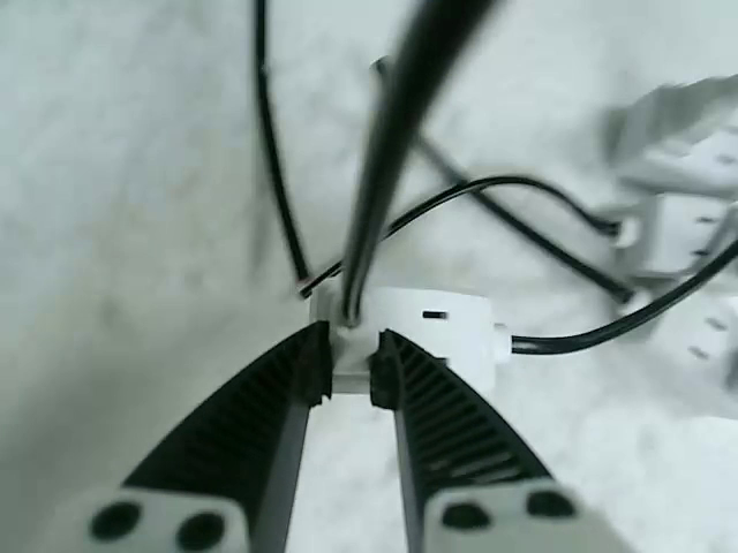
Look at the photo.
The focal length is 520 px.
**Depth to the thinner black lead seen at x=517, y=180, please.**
198mm

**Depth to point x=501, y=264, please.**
195mm

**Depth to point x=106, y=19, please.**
198mm

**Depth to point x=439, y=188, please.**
197mm

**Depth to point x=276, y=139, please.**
195mm

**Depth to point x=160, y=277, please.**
186mm

